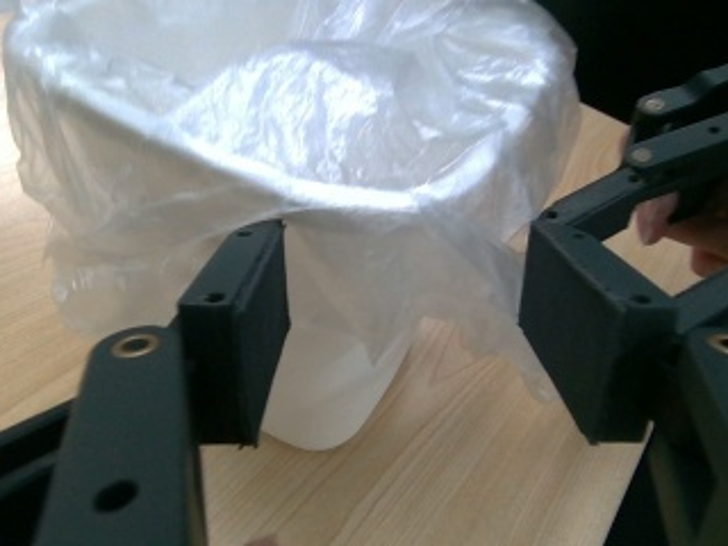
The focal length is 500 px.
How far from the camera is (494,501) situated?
215mm

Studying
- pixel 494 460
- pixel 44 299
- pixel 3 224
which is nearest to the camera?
pixel 494 460

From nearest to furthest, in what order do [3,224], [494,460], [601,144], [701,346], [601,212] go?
[701,346], [601,212], [494,460], [3,224], [601,144]

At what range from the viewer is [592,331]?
7.7cm

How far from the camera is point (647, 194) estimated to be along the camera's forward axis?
147 millimetres

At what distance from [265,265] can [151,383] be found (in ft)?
0.093

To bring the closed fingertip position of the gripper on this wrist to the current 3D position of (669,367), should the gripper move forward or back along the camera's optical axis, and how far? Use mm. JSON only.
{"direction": "back", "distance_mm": 36}

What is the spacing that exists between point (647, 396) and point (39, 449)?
0.089m

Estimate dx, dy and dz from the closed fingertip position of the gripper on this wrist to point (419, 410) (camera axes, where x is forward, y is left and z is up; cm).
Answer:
(13.3, -2.0, -7.2)

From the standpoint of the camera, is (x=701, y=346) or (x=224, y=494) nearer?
(x=701, y=346)

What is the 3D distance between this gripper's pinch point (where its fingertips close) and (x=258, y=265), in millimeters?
34

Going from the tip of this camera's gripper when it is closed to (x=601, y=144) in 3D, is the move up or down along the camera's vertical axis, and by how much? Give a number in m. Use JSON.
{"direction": "up", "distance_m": 0.111}

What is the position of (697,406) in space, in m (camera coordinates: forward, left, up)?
(0.061, -0.042, -0.017)

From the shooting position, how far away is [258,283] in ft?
0.270

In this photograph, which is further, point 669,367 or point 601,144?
point 601,144

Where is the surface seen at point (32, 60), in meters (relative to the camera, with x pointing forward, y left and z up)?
(0.105, 0.070, 0.045)

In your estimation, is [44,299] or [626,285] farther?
[44,299]

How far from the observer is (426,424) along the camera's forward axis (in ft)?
0.773

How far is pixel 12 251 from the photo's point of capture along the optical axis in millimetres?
273

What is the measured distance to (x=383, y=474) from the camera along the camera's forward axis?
8.57 inches

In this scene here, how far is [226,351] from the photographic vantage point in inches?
2.96

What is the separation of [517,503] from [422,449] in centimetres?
4.8

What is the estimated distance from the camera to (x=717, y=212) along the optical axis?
17.5 cm

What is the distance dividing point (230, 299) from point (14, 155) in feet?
1.093

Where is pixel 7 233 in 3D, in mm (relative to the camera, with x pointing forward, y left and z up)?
(281, 200, 22)

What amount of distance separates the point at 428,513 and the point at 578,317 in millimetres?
160

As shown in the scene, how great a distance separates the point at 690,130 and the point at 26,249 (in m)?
0.315
